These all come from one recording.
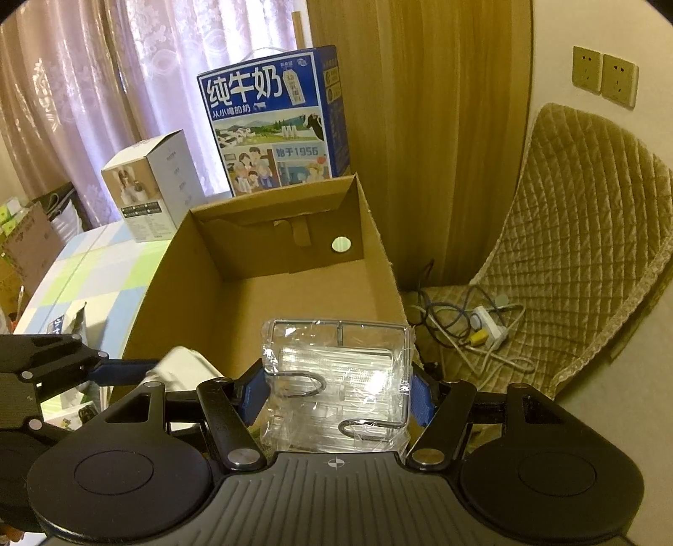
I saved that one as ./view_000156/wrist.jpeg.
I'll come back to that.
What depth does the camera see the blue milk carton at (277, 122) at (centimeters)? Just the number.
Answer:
45
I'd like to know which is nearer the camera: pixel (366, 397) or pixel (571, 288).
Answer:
pixel (366, 397)
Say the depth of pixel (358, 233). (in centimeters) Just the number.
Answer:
40
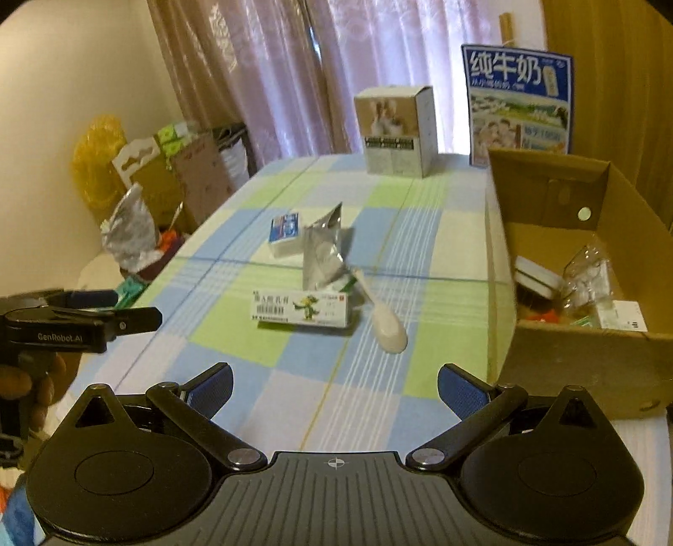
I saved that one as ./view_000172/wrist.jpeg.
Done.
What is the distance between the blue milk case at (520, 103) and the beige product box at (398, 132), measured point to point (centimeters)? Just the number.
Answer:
26
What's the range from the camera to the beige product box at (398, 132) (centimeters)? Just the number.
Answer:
56
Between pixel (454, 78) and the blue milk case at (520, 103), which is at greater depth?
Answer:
pixel (454, 78)
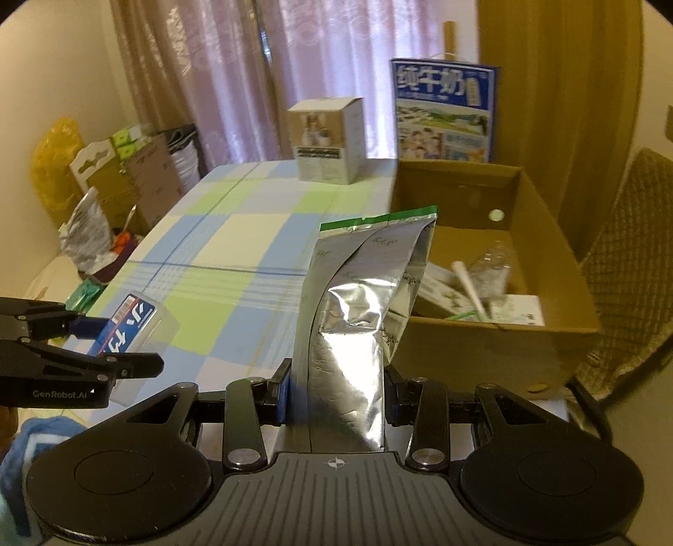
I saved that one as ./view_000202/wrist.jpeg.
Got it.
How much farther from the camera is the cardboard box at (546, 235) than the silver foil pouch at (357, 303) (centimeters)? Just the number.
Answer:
22
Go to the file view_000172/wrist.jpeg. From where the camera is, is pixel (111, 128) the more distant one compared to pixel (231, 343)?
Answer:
Yes
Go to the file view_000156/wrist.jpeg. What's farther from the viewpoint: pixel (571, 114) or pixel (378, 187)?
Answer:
pixel (378, 187)
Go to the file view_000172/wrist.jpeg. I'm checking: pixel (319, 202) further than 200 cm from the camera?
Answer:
No
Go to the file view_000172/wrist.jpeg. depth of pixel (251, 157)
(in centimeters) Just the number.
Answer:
166
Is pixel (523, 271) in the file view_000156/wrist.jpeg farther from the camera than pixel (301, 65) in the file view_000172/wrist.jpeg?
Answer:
No
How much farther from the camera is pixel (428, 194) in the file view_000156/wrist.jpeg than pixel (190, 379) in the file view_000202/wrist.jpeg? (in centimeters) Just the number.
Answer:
35
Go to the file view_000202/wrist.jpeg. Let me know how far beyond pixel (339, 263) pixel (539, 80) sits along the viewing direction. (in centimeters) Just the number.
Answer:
37
